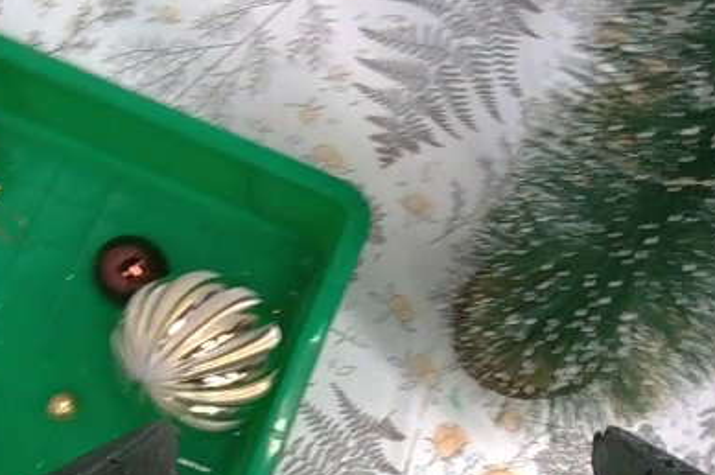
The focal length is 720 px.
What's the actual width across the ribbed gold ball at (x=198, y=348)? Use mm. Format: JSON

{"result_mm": 72}

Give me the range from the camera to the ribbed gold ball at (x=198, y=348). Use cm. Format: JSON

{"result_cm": 30.3}

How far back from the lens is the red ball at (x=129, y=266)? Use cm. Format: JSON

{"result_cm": 34.2}

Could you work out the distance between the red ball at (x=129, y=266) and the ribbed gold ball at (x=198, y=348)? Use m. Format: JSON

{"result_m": 0.070}

